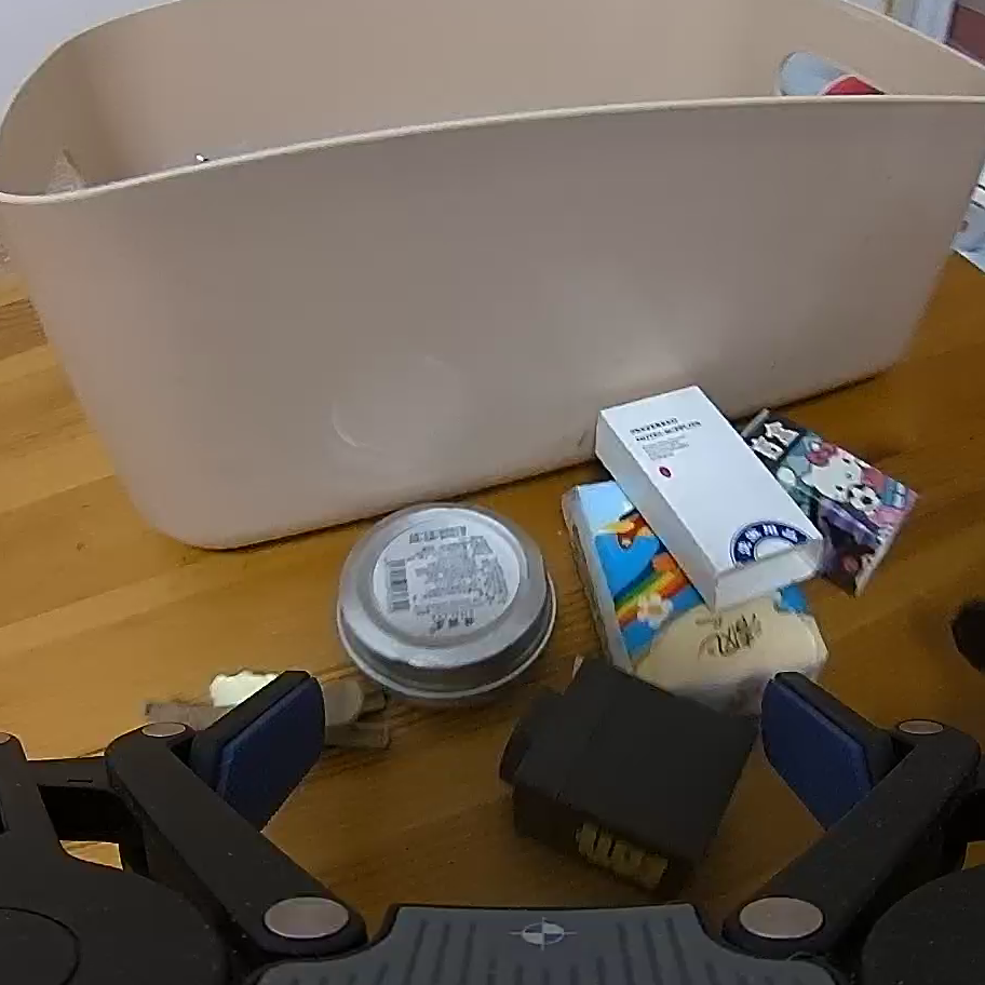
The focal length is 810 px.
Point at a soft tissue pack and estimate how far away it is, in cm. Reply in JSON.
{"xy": [632, 582], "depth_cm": 18.9}
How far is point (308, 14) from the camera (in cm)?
27.3
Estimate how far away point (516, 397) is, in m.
0.20
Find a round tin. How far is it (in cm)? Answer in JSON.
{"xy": [443, 599], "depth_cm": 18.5}
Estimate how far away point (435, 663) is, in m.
0.17
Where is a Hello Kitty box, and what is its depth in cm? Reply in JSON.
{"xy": [845, 503], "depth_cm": 20.6}
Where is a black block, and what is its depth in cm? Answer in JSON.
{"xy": [622, 782], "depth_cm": 14.4}
